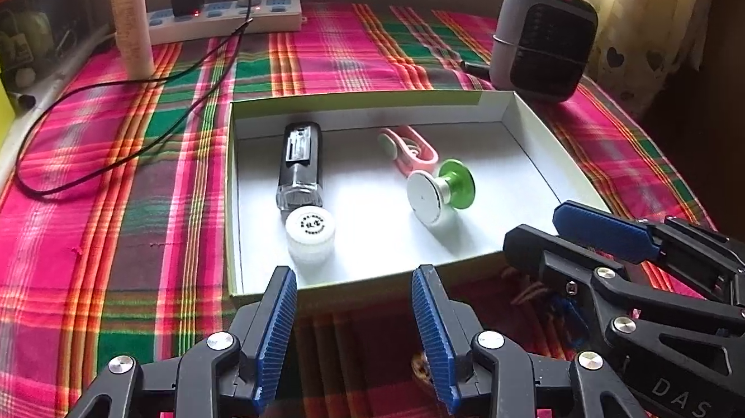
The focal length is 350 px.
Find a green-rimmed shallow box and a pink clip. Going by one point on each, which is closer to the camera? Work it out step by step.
Green-rimmed shallow box: at (522, 171), depth ~ 25.7 cm
Pink clip: at (404, 146), depth ~ 23.3 cm
Comparison: 23.3 < 25.7
Answer: pink clip
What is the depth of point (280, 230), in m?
0.198
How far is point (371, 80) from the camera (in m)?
0.326
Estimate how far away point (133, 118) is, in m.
0.257
